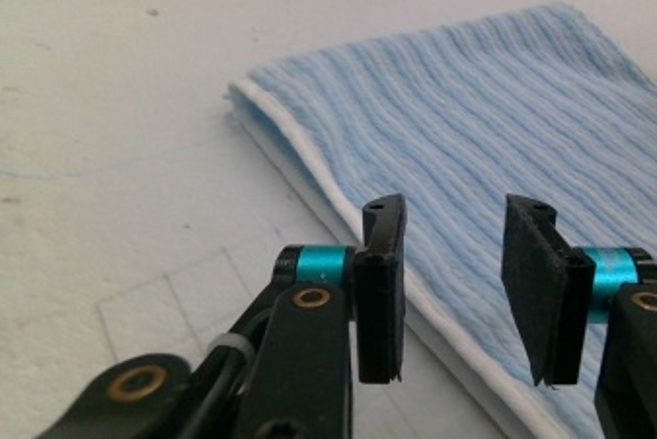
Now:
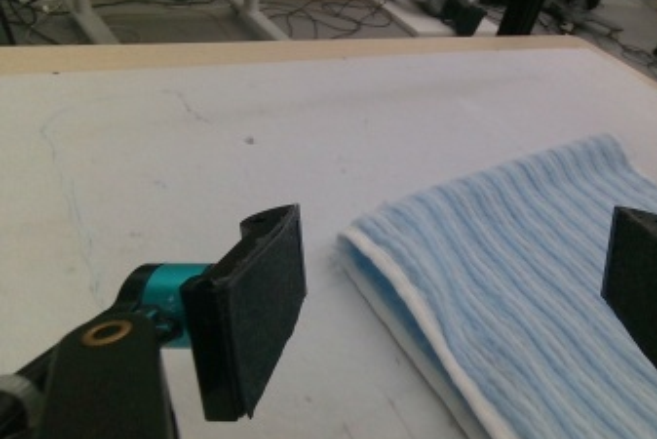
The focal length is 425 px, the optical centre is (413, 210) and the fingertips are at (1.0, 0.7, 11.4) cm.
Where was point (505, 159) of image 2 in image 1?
[431, 25]
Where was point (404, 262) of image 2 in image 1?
[291, 103]
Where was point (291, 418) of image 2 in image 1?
[166, 241]
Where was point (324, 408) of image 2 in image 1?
[203, 234]
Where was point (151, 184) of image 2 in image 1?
[32, 46]
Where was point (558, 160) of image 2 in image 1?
[493, 28]
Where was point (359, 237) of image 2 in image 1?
[248, 84]
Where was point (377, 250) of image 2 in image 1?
[264, 94]
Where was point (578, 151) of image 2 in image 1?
[519, 18]
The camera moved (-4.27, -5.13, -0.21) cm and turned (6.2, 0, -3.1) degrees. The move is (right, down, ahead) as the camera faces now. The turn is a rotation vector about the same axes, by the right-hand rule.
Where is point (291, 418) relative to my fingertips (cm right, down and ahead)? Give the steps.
In image 1: (166, 241)
Lens distortion: small
Without the rotation = (166, 241) rotated by (-6.2, 0, 3.1) degrees = (160, 274)
Parallax in y = 274 − 418 = -144 px
Pixels from centre = 274 − 210 = 64 px
Depth = (focal length × move down − pixels from centre × move ahead) ÷ parallax = (425 × (-5.13) − 64 × (-0.21)) ÷ (-144) = (-2180.25 − (-13.44)) ÷ (-144) = -2166.81 ÷ (-144) = 15.0 cm
Right of the camera = (x − centre x) × depth ÷ focal length = (291 − 413) × 15.0 ÷ 425 = -4.3 cm
Down from the camera = (y − centre y) × depth ÷ focal length = (418 − 210) × 15.0 ÷ 425 = 7.3 cm
From the fingertips = (right, down, depth) − fingertips = (-4.3, 7.3, 15.0) − (1.0, 0.7, 11.4) = (-5.3, 6.6, 3.6) cm
Between the fingers? no
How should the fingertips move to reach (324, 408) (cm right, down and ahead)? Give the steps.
In image 1: (203, 234)
Lens distortion: small
Without the rotation = (203, 234) rotated by (-6.2, 0, 3.1) degrees = (199, 269)
Parallax in y = 269 − 408 = -139 px
Pixels from centre = 269 − 210 = 59 px
Depth = (focal length × move down − pixels from centre × move ahead) ÷ parallax = (425 × (-5.13) − 59 × (-0.21)) ÷ (-139) = (-2180.25 − (-12.39)) ÷ (-139) = -2167.86 ÷ (-139) = 15.6 cm
Right of the camera = (x − centre x) × depth ÷ focal length = (324 − 413) × 15.6 ÷ 425 = -3.3 cm
Down from the camera = (y − centre y) × depth ÷ focal length = (408 − 210) × 15.6 ÷ 425 = 7.3 cm
From the fingertips = (right, down, depth) − fingertips = (-3.3, 7.3, 15.6) − (1.0, 0.7, 11.4) = (-4.3, 6.6, 4.2) cm
Between the fingers? no
